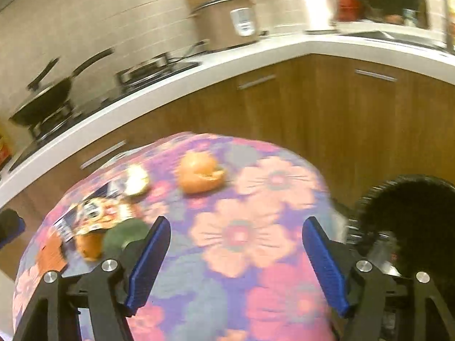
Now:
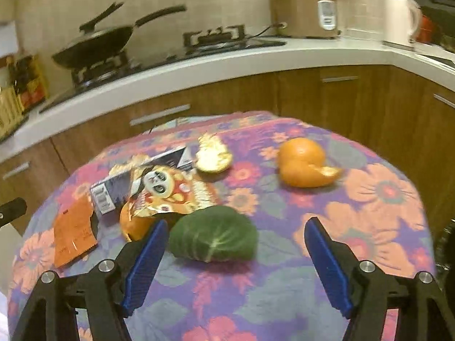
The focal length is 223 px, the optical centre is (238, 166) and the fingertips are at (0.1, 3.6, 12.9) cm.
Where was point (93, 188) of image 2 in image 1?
[55, 223]
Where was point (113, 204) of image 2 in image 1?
[71, 233]
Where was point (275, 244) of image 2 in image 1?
[176, 240]
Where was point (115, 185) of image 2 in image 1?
[70, 218]
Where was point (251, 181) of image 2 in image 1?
[165, 195]
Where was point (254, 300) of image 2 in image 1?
[160, 282]
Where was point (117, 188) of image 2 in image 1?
[71, 220]
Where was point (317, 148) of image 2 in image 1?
[206, 158]
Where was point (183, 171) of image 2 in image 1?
[112, 198]
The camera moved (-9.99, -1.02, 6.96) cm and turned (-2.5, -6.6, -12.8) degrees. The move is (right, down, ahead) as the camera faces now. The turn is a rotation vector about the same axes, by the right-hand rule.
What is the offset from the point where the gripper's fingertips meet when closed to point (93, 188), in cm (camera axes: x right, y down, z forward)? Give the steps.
Same point in image 1: (55, 223)
Lens distortion: too large to triangulate
Depth ≈ 22.6 cm
Right of the camera ≈ -17.5 cm
Down from the camera ≈ 2.7 cm
From the fingertips = (right, down, depth) - fingertips = (-17.5, 2.7, 22.6) - (0.1, 3.6, 12.9) = (-17.6, -0.9, 9.7) cm
Would closing now pinch that exact spot? no
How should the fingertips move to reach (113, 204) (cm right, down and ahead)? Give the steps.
Same point in image 1: (71, 233)
Lens distortion: too large to triangulate
Depth ≈ 23.6 cm
Right of the camera ≈ -15.2 cm
Down from the camera ≈ 4.7 cm
From the fingertips = (right, down, depth) - fingertips = (-15.2, 4.7, 23.6) - (0.1, 3.6, 12.9) = (-15.3, 1.1, 10.7) cm
Would closing now pinch that exact spot? no
